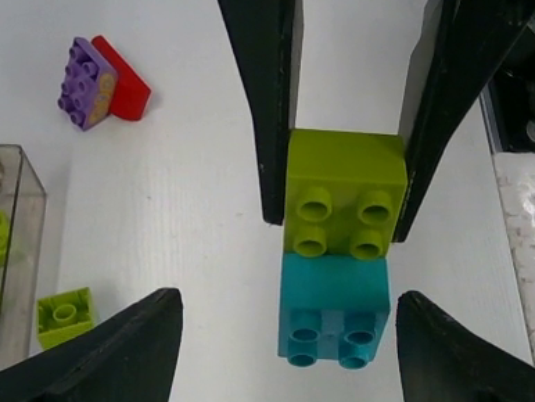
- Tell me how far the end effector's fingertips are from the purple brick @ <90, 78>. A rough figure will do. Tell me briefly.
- The gap is 30 cm.
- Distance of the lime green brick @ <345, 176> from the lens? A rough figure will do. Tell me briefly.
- Around 14 cm.
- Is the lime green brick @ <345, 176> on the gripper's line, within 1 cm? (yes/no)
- no
